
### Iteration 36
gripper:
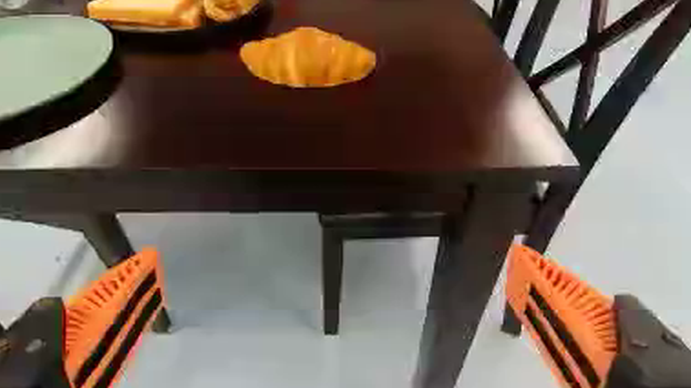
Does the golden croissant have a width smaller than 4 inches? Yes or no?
yes

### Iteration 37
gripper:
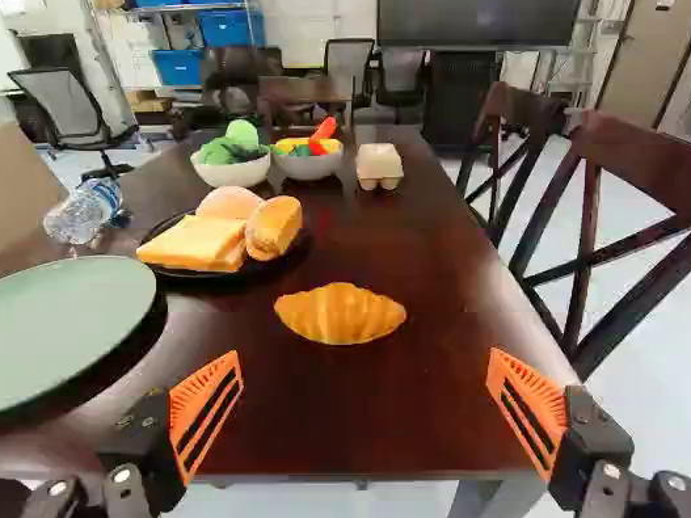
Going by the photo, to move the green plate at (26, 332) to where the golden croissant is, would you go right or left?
right
